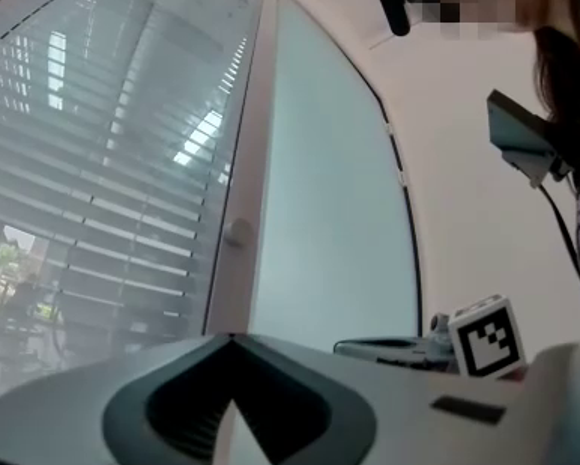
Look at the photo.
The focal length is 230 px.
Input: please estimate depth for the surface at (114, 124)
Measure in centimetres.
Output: About 19.4 centimetres from the camera.
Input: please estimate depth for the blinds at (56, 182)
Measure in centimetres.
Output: About 14.2 centimetres from the camera.
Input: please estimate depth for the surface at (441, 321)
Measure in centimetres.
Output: About 22.8 centimetres from the camera.
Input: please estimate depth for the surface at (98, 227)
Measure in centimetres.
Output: About 17.0 centimetres from the camera.
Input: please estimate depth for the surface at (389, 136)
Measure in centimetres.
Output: About 116.7 centimetres from the camera.
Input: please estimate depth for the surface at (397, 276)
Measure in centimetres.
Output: About 78.9 centimetres from the camera.
